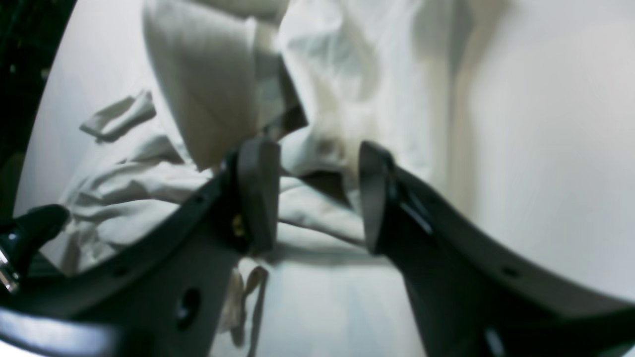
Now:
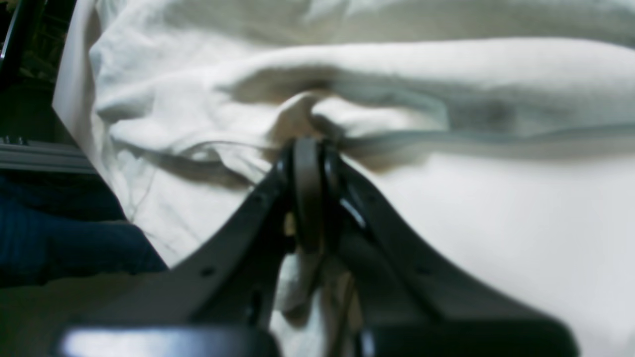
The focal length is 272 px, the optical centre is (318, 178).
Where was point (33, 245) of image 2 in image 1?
out of view
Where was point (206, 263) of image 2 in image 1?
on the gripper
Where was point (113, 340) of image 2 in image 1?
on the gripper
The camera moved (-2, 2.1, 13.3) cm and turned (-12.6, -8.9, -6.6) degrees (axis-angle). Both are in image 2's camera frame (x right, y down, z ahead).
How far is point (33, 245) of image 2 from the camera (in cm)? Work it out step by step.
Same point in image 1: out of view, so can't triangulate
Depth ≈ 64.5 cm
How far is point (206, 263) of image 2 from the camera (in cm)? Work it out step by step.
Same point in image 1: it moves with the camera, so can't triangulate
Depth ≈ 6.0 cm
